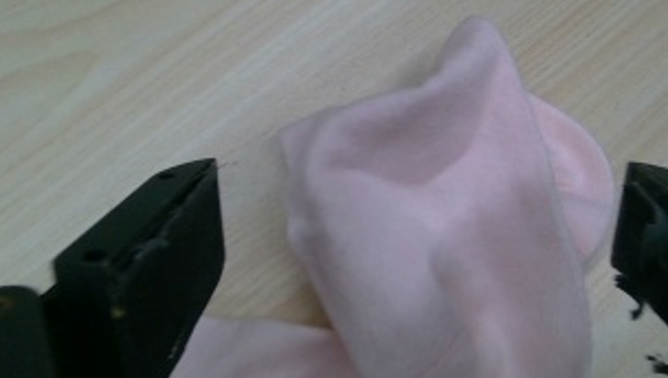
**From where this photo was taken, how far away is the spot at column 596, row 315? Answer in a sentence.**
Measured from the camera, the spot at column 596, row 315 is 13.9 cm away.

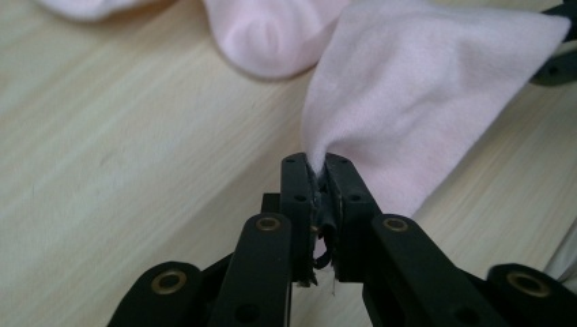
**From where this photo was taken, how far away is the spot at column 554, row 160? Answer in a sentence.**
Measured from the camera, the spot at column 554, row 160 is 15.8 cm away.

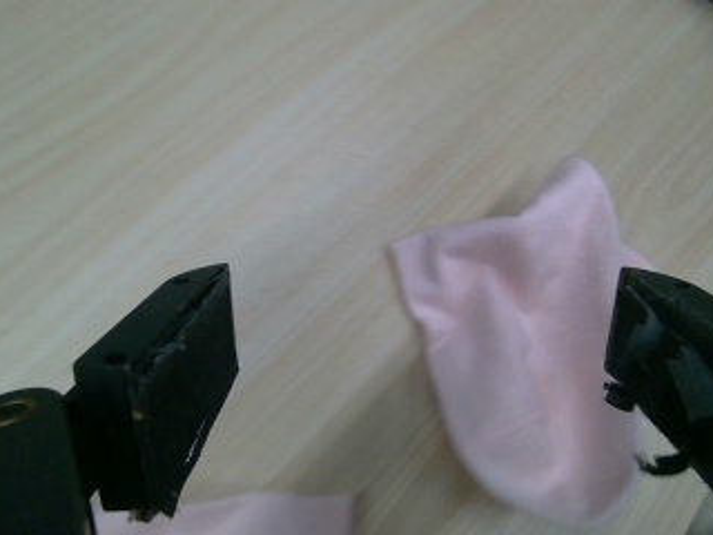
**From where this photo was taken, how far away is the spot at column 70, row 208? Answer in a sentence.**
Measured from the camera, the spot at column 70, row 208 is 18.7 cm away.

